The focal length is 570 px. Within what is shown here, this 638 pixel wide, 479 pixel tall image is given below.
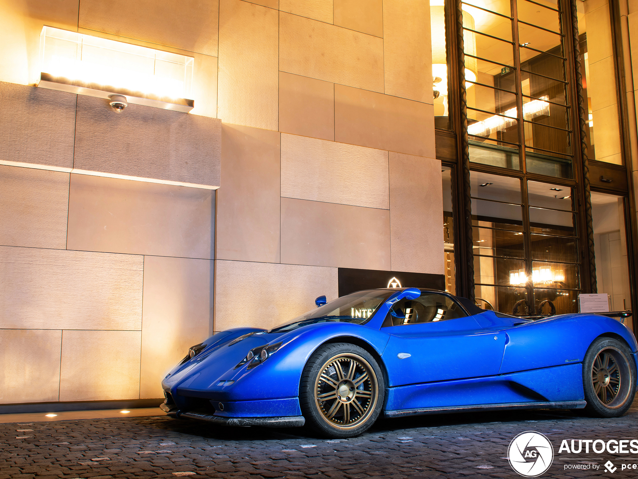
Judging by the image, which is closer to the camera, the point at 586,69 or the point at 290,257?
the point at 290,257

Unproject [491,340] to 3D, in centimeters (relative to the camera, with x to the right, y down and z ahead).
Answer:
(136, 79, 448)

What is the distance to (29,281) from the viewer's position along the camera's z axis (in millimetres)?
5816

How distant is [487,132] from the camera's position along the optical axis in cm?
979

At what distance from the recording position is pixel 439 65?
9.41 metres

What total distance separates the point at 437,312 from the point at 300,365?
4.73ft

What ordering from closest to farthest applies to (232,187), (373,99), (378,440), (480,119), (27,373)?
1. (378,440)
2. (27,373)
3. (232,187)
4. (373,99)
5. (480,119)

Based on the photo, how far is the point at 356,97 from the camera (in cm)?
809

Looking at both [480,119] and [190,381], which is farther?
[480,119]

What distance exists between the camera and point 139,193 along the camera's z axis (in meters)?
6.49

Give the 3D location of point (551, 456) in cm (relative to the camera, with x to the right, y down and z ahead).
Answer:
(126, 117, 307)

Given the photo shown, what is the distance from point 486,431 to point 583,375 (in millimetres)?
1411

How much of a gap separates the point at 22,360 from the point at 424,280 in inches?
203

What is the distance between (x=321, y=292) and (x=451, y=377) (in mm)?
3249

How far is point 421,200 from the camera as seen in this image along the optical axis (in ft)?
27.5

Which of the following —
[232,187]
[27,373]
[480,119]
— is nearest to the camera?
[27,373]

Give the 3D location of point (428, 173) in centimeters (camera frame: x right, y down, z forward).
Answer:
(166, -99, 855)

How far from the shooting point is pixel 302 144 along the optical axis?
752 cm

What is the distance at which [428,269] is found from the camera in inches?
324

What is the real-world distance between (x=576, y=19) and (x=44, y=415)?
11044 mm

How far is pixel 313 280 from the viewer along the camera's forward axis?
7.28m

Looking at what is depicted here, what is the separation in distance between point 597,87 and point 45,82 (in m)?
10.3
